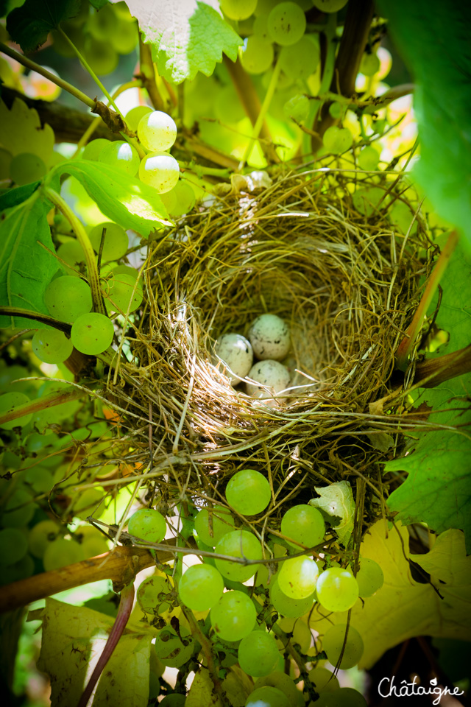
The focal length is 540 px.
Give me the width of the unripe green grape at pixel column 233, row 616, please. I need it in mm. 14 millimeters
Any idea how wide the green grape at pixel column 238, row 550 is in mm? 14 millimeters
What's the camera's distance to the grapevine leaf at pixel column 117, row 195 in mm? 162 millimeters
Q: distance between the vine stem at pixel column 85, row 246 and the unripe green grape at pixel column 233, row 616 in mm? 113 millimeters
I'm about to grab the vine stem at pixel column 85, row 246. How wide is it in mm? 3 millimeters
